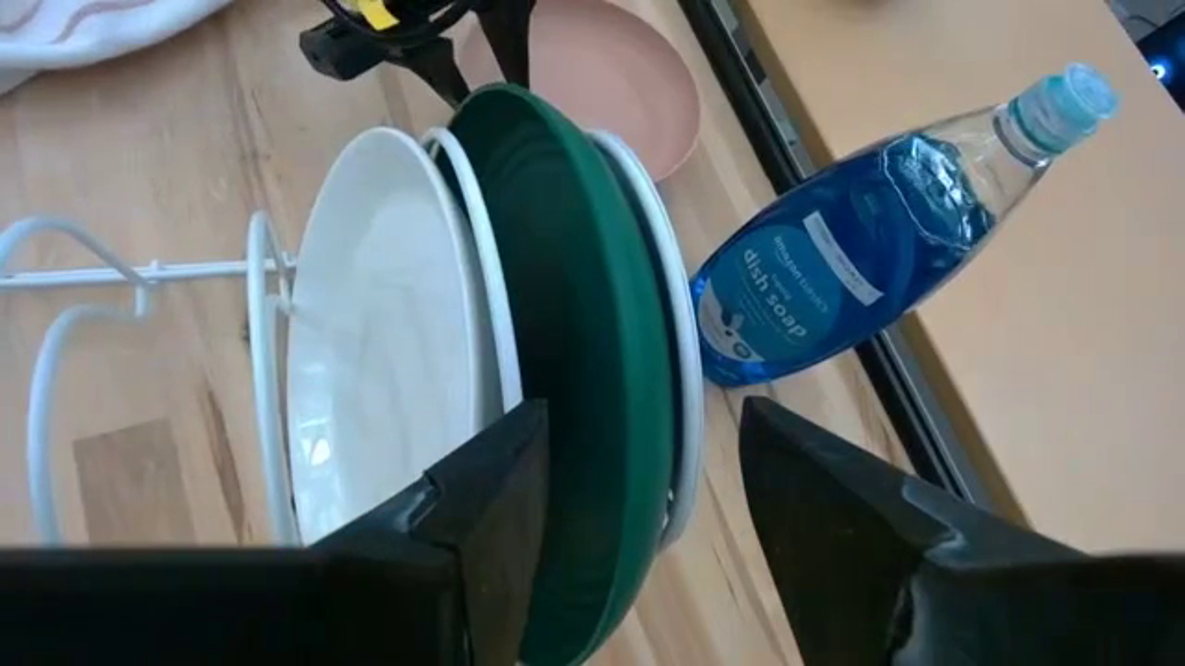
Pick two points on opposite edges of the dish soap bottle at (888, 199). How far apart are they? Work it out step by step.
Actual size ≈ 7.9 cm
Edge pixels: (857, 152), (943, 281)
Apparent size = √((943 - 857)² + (281 - 152)²) = 155 px
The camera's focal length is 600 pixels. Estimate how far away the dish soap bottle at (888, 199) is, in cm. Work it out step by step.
Depth = focal length · actual size / apparent size = 600 · 7.9 / 155 = 30.6 cm
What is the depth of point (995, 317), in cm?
59.6
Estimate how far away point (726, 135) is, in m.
0.56
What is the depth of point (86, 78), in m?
0.38
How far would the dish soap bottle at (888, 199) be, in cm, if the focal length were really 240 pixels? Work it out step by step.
Depth = focal length · actual size / apparent size = 240 · 7.9 / 155 = 12.2 cm
